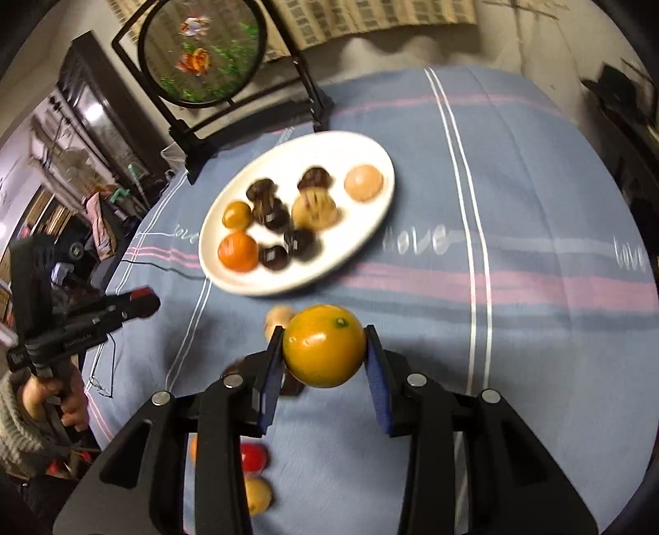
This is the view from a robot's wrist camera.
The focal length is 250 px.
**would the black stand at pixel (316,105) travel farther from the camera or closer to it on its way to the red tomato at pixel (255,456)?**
closer

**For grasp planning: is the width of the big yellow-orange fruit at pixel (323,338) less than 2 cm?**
No.

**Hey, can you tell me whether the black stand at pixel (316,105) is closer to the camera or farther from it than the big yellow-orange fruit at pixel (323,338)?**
farther

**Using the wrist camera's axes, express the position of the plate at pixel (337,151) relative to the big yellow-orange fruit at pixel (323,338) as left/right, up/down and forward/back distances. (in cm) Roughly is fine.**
2 right / 19 up / 22 forward

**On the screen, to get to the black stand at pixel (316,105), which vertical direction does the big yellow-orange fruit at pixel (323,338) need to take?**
up

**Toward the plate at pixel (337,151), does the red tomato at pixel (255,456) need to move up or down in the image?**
up

